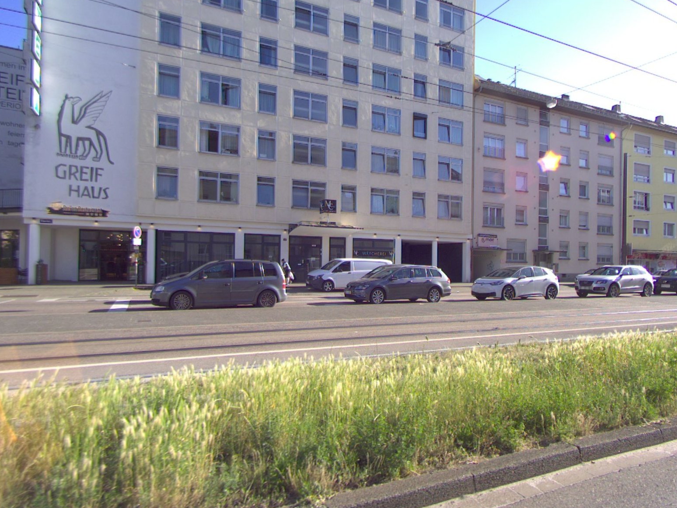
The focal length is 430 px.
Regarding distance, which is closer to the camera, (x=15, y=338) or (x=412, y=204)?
(x=15, y=338)

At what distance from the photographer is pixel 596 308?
565 inches

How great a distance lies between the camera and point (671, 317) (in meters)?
11.9

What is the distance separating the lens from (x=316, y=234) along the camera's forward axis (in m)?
29.0

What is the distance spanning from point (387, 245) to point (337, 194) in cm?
534

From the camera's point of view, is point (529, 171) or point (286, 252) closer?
point (286, 252)

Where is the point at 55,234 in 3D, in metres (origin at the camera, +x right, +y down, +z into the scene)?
(-16.98, -1.10, 26.34)

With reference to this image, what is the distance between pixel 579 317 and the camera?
1184 cm

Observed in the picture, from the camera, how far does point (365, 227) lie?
3022cm

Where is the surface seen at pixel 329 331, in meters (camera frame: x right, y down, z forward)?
(-0.18, 1.57, 9.03)

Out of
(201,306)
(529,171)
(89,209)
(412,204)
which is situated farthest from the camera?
(529,171)

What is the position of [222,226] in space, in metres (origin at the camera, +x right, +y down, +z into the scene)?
(-7.04, -1.58, 26.38)

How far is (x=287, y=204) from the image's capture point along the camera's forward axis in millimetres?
27589

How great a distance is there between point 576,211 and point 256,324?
3882 cm

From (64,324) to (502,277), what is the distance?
1587cm

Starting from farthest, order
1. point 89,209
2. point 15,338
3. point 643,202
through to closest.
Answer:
point 643,202
point 89,209
point 15,338

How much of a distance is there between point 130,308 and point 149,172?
13121mm

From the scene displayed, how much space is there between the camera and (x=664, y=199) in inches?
1807

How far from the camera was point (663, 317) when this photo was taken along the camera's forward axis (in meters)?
11.7

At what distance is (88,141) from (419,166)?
2137 cm

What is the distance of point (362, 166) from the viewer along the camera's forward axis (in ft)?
97.6

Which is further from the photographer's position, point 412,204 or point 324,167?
point 412,204

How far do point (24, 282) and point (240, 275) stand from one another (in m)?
15.0
